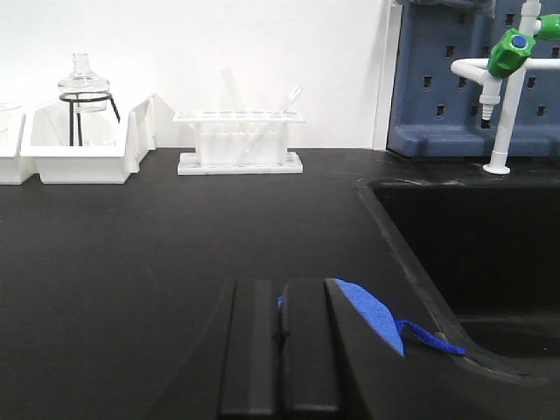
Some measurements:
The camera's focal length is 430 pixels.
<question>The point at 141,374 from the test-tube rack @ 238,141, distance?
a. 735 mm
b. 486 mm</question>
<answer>b.</answer>
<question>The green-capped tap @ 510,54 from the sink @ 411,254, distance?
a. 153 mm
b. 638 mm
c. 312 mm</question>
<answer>c.</answer>
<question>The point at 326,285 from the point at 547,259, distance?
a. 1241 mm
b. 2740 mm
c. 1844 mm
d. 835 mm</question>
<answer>d.</answer>
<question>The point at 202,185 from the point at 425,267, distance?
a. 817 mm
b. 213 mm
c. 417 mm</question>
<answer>c.</answer>
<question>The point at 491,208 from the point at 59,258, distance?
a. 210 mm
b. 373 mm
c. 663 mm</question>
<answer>c.</answer>
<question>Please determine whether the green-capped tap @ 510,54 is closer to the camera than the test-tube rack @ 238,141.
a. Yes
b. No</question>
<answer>a.</answer>
